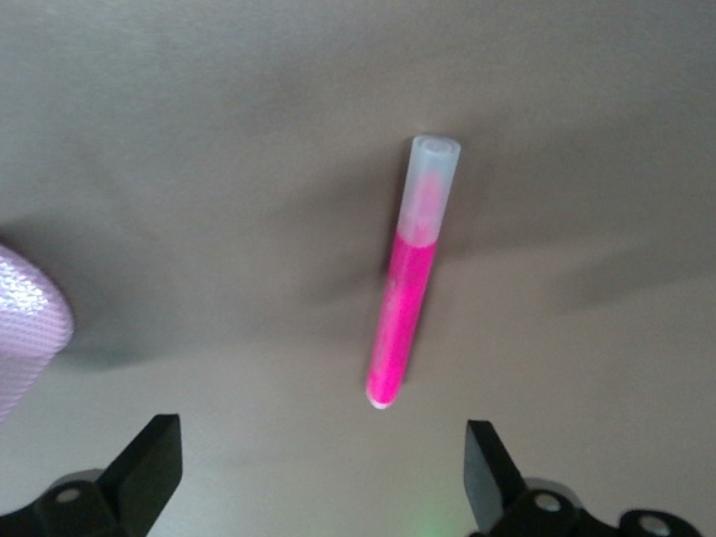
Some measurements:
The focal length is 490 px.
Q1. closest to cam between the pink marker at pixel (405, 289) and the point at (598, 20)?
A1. The point at (598, 20).

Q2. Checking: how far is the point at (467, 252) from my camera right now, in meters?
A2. 0.192 meters.

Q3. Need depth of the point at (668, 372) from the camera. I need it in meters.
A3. 0.220 meters.

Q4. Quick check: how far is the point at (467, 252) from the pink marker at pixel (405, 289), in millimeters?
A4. 28 millimeters.

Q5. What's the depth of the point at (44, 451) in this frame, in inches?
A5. 13.0 inches.

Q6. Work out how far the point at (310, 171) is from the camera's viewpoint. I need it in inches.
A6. 7.0 inches.

